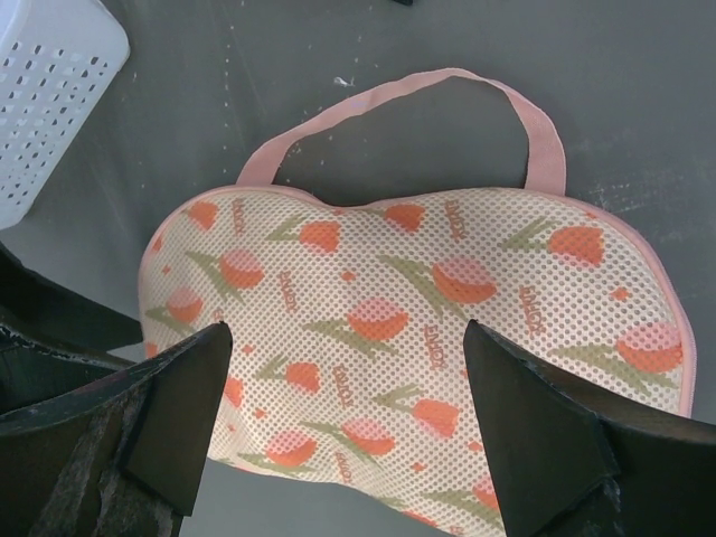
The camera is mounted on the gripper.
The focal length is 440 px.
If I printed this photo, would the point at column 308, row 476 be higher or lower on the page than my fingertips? Lower
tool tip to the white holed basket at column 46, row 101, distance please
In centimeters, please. About 26.7 centimeters
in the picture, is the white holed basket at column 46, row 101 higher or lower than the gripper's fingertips Higher
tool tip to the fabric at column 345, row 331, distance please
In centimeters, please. About 7.8 centimeters
